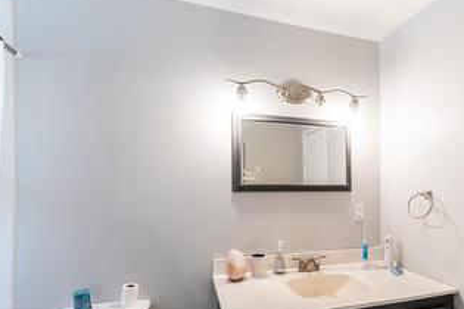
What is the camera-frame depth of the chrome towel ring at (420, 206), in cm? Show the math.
Edges: (420, 191), (420, 219)
Physical span parallel to the image plane ~ 17.0 cm
Span in pixels = 219 - 191 = 28 px
Focal length ~ 270 px
Depth = focal length * physical span / span in pixels = 270 * 17.0 / 28 = 163.9 cm
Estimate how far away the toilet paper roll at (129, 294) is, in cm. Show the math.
Edges: (129, 282), (129, 306)
Physical span parallel to the image plane ~ 12.5 cm
Span in pixels = 306 - 282 = 24 px
Depth = focal length * physical span / span in pixels = 270 * 12.5 / 24 = 140.6 cm
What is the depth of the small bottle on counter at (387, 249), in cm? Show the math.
Edges: (387, 234), (387, 268)
Physical span parallel to the image plane ~ 22.9 cm
Span in pixels = 268 - 234 = 34 px
Depth = focal length * physical span / span in pixels = 270 * 22.9 / 34 = 181.9 cm
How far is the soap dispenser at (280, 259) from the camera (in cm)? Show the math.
Edges: (277, 240), (280, 274)
Physical span parallel to the image plane ~ 21.1 cm
Span in pixels = sqrt((280 - 277)**2 + (274 - 240)**2) = 34 px
Depth = focal length * physical span / span in pixels = 270 * 21.1 / 34 = 167.6 cm
